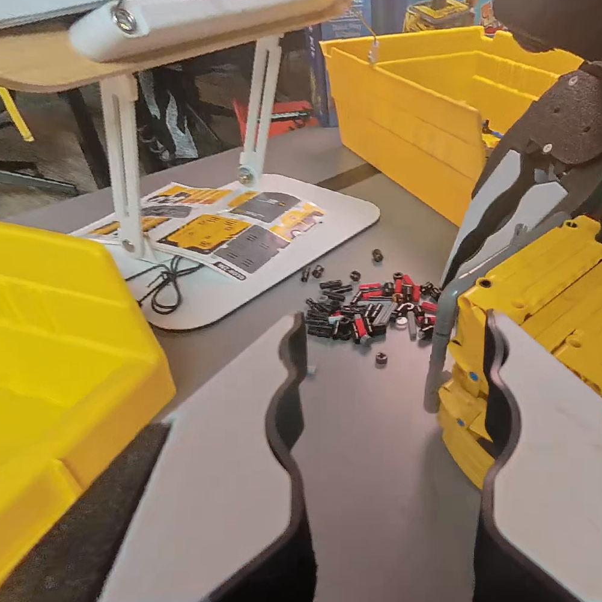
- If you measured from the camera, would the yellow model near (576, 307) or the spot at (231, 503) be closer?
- the spot at (231, 503)
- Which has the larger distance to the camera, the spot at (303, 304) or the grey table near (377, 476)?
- the spot at (303, 304)
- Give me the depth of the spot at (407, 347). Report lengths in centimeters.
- around 29.9 cm
